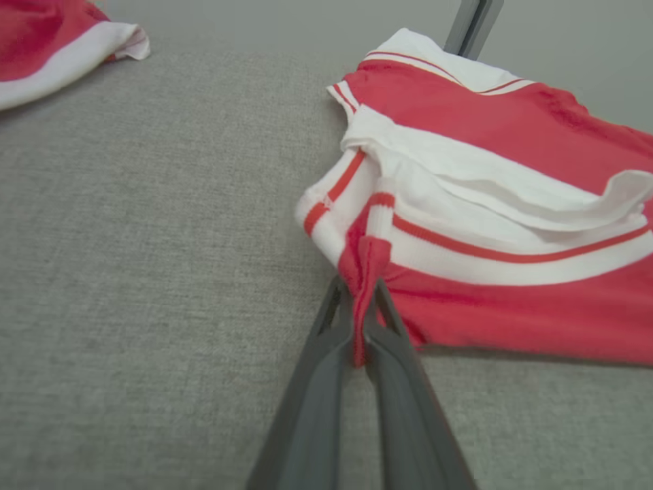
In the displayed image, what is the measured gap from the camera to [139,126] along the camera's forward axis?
0.554ft

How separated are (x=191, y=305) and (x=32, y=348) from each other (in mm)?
43

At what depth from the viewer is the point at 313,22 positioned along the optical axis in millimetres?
574

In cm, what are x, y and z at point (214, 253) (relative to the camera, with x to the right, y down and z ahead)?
(-4.0, 0.3, 12.7)

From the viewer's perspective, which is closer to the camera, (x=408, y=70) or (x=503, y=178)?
(x=503, y=178)

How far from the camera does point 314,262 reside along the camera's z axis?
0.130 metres

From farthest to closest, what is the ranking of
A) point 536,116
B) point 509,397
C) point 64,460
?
point 536,116 → point 509,397 → point 64,460

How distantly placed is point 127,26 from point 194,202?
145 millimetres

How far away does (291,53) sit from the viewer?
0.270 m

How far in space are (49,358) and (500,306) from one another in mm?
145

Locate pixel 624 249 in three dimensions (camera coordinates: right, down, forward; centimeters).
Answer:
(13.5, 0.2, 13.4)

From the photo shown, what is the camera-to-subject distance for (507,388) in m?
0.108

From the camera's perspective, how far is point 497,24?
54.0 cm

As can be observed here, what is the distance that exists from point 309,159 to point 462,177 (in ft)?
0.247

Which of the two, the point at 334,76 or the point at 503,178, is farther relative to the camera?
the point at 334,76

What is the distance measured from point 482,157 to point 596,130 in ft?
0.598

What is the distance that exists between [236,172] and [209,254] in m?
0.047

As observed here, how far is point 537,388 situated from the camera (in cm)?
11.0

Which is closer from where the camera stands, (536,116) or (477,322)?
(477,322)

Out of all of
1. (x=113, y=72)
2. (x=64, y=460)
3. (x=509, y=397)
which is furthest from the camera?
(x=113, y=72)

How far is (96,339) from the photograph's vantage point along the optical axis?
103 mm

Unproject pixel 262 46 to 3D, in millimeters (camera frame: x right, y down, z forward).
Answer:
(-49, -155, 271)

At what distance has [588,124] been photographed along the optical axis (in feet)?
0.802
